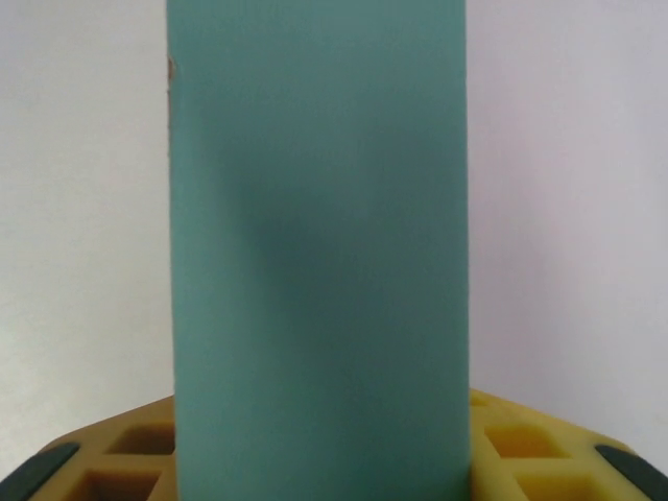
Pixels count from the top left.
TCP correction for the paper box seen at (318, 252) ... 0.1 inches left and 1.9 inches up
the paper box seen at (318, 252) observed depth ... 2.2 inches
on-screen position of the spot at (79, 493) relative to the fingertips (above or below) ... below
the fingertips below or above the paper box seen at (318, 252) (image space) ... below
